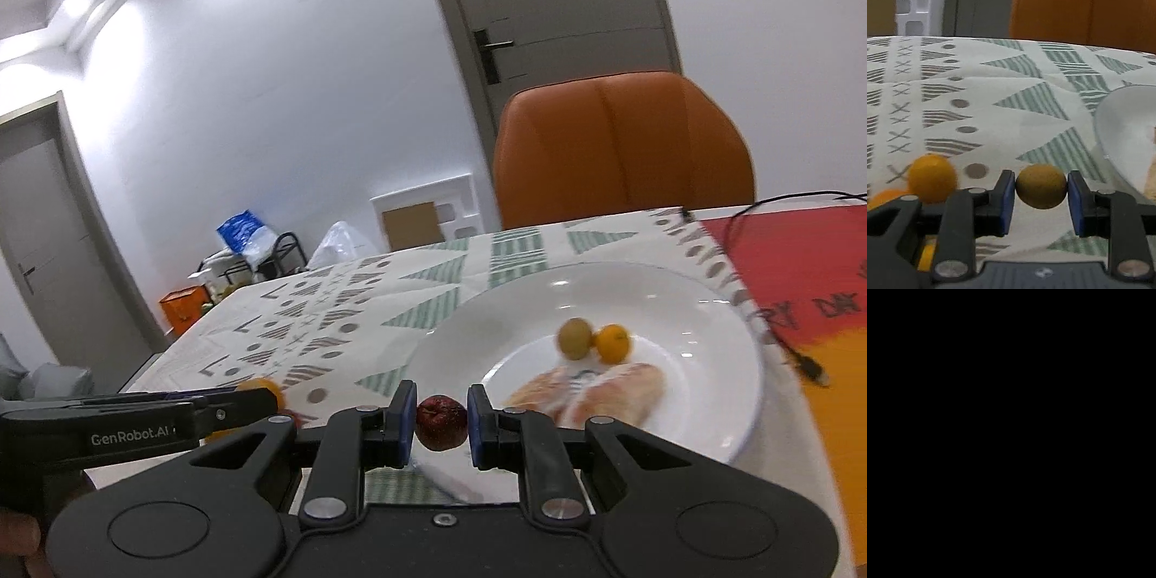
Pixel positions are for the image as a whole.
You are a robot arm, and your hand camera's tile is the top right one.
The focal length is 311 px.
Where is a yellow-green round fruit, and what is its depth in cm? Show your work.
Pixel: (1041, 187)
Edges: (1041, 164), (1041, 209)
Span in pixels = 209 - 164 = 45 px
Physical span ≈ 2.1 cm
Distance from the camera = focal length * physical span / span in pixels = 311 * 2.1 / 45 = 14.5 cm
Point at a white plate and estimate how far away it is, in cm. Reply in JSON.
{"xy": [1124, 108], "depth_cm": 32.3}
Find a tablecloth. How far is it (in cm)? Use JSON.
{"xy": [879, 97], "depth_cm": 29.5}
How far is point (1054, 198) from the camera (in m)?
0.137
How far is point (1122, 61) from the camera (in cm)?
49.2
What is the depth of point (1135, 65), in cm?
49.0
